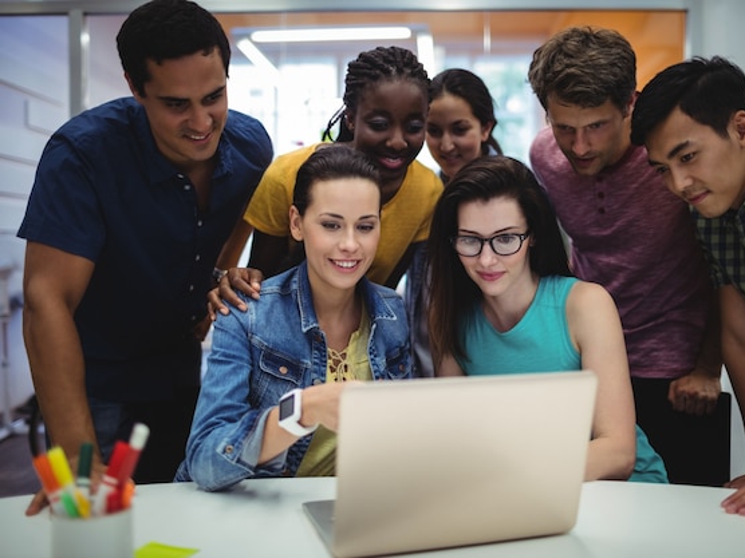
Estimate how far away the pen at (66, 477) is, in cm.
83.3
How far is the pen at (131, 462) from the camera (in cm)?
83.8
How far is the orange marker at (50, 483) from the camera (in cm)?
83.7
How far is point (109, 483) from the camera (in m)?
0.844
